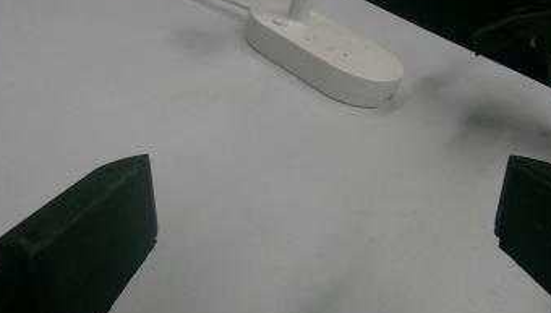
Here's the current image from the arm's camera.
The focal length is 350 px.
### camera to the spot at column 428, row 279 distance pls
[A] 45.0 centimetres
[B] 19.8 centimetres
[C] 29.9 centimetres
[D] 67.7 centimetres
B

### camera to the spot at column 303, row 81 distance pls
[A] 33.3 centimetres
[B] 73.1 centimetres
A

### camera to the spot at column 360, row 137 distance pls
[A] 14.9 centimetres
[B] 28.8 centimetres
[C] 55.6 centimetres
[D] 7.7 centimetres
B

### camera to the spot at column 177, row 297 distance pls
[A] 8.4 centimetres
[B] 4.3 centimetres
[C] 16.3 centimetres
C

